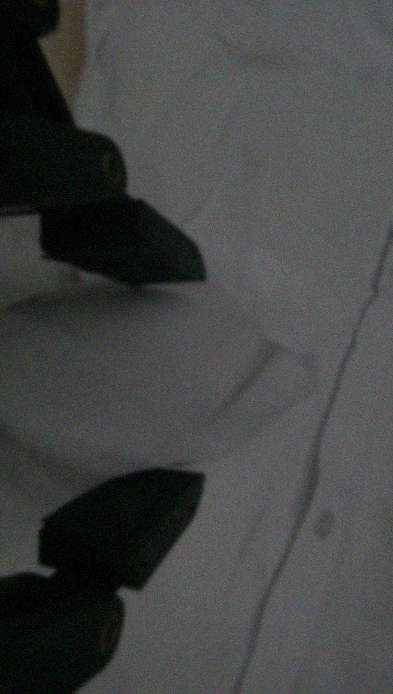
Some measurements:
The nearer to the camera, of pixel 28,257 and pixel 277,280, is pixel 28,257.
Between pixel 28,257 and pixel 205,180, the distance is 3.3in.
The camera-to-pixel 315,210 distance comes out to 6.8in.
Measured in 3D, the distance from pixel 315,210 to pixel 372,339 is 2.9in.
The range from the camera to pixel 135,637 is 4.9in.
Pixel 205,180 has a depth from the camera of 5.9in.
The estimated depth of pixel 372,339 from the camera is 7.3in.
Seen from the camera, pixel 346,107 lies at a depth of 7.5in.
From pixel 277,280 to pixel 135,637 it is 5.9in.
